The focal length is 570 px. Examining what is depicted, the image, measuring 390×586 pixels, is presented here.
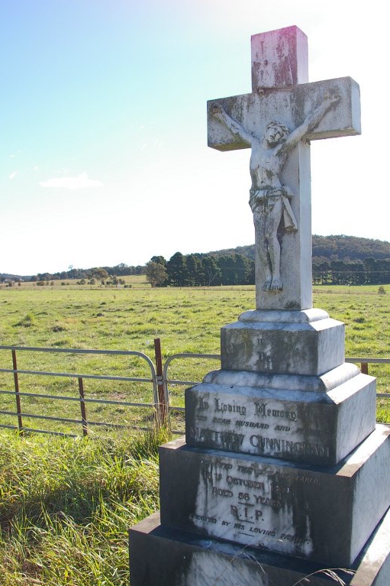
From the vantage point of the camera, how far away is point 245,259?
49811 millimetres

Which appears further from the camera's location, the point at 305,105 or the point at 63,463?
the point at 63,463

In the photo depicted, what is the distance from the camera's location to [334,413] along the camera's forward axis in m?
2.75

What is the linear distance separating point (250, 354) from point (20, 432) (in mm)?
5331

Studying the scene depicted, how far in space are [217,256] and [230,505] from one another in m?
61.5

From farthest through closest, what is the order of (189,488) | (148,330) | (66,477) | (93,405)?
1. (148,330)
2. (93,405)
3. (66,477)
4. (189,488)

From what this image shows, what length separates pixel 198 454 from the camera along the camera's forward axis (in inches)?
121

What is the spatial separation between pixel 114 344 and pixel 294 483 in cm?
1488

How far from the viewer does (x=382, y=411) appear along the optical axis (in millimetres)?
7574

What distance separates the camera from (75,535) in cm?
390

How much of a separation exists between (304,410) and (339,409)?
0.17 metres

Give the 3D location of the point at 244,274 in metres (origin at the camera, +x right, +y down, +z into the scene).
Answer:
(4.68, -1.72, 53.94)

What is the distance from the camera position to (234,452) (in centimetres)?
307

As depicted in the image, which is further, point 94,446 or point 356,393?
point 94,446

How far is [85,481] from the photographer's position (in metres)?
4.71

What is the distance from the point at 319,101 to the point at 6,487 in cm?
404

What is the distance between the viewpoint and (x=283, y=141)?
3339mm

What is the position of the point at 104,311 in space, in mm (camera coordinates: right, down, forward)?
(-4254, 870, 26886)

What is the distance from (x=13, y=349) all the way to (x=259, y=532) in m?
5.51

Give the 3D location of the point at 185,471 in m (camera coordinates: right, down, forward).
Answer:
(-0.05, 0.98, 3.13)

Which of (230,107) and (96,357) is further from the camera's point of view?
(96,357)

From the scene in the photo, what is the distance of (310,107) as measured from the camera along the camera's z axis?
3314 millimetres

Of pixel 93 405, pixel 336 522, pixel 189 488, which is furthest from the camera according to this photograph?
pixel 93 405
